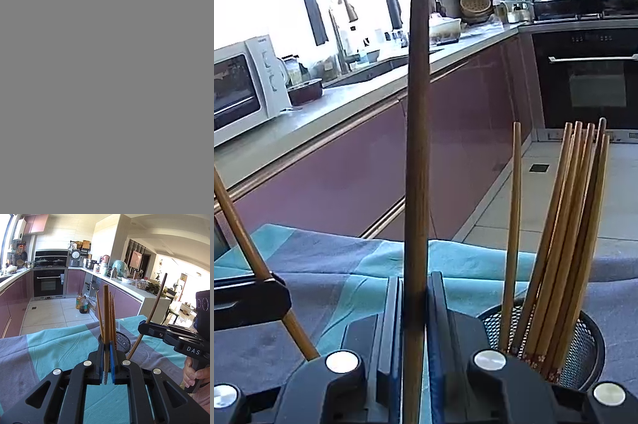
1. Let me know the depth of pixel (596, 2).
About 1.95 m
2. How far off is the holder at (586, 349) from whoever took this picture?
About 0.20 m
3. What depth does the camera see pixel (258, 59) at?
About 0.92 m
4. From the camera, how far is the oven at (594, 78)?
About 2.08 m
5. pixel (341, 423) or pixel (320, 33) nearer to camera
Pixel (341, 423)
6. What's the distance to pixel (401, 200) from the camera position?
About 1.25 m
